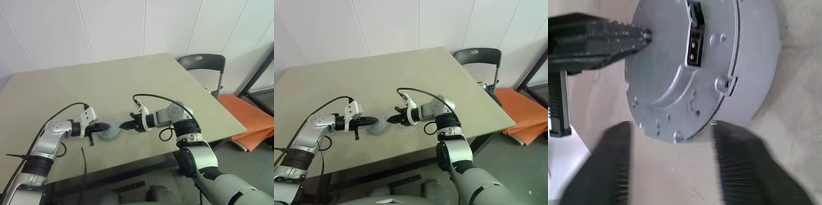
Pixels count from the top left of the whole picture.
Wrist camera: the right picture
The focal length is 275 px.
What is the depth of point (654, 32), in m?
0.140
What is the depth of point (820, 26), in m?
0.104
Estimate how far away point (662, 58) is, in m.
0.133
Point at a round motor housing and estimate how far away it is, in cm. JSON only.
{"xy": [755, 41], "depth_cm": 10.8}
